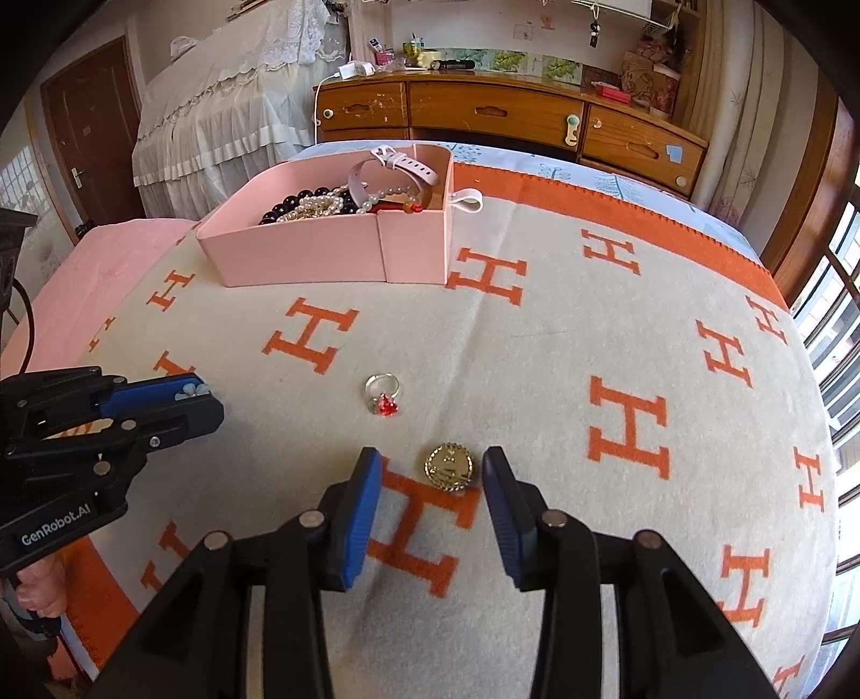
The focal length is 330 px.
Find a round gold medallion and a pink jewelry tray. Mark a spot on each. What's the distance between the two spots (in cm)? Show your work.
Round gold medallion: pixel (446, 466), depth: about 12.5 cm
Pink jewelry tray: pixel (386, 246), depth: about 17.1 cm
Difference in the image plane: about 11.0 cm
Depth difference = 17.1 - 12.5 = 4.6 cm
Distance = sqrt(difference in the image plane^2 + depth difference^2) = sqrt(11.0^2 + 4.6^2) = 11.9 cm
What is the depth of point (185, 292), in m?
0.207
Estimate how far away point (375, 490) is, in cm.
10.3
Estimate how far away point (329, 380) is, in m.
0.154
